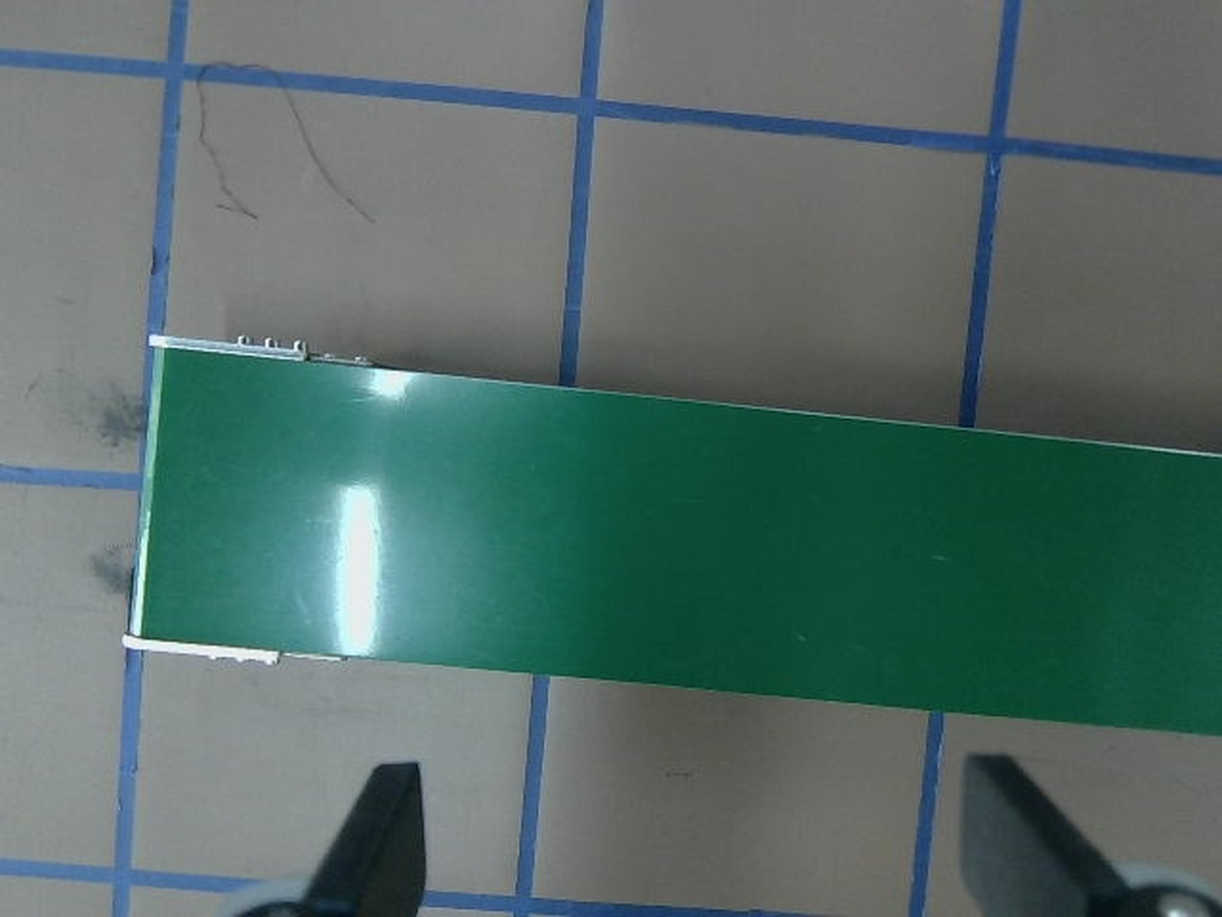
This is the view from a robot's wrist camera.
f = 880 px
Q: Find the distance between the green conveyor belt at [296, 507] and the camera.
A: About 0.450 m from the camera.
